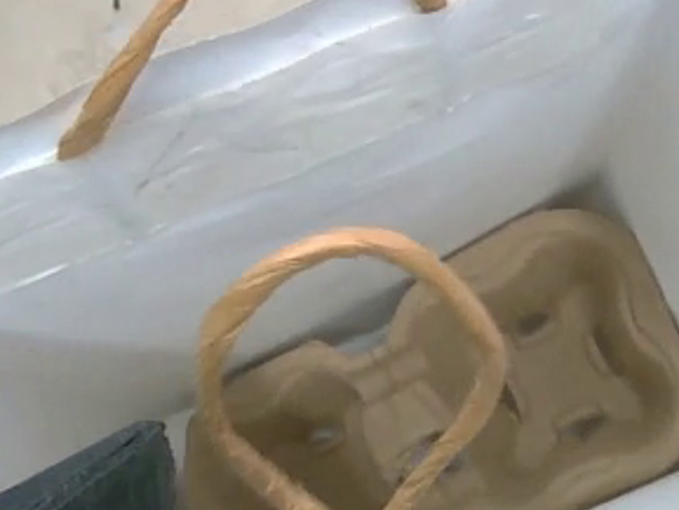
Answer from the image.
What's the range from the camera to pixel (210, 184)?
0.216 meters
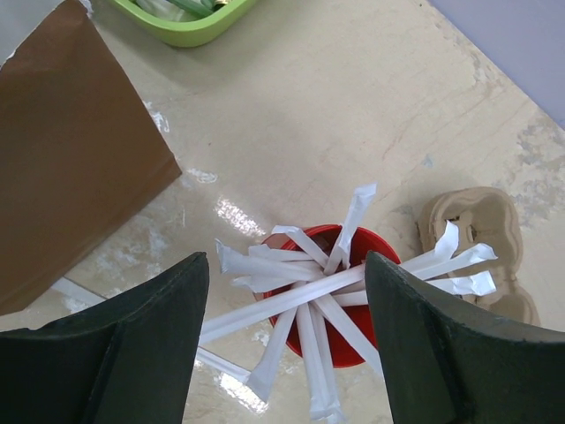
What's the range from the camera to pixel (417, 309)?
0.087 meters
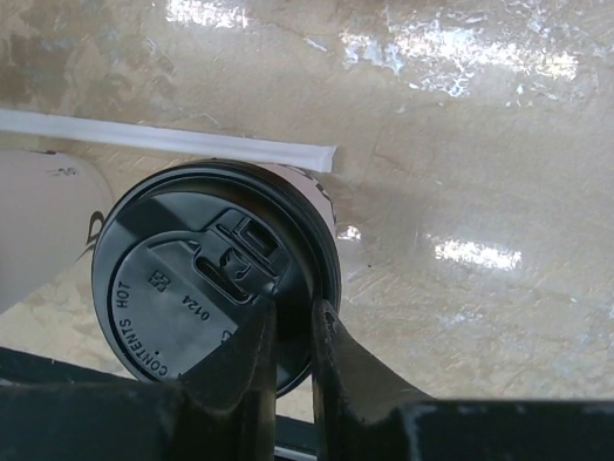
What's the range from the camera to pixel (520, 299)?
0.255 meters
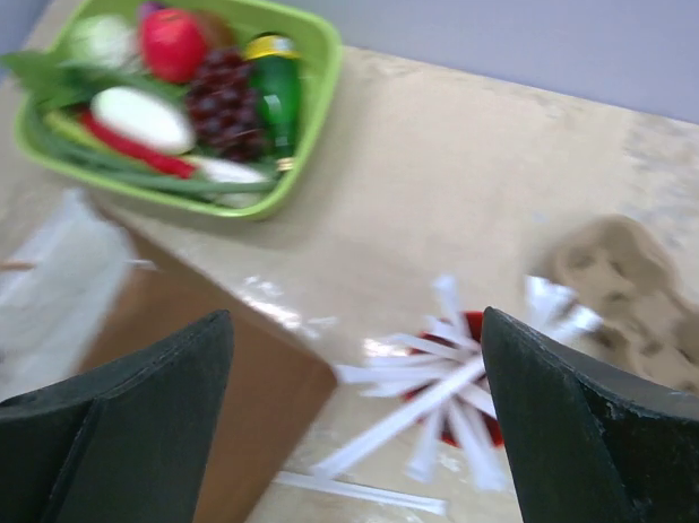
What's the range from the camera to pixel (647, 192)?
0.525 meters
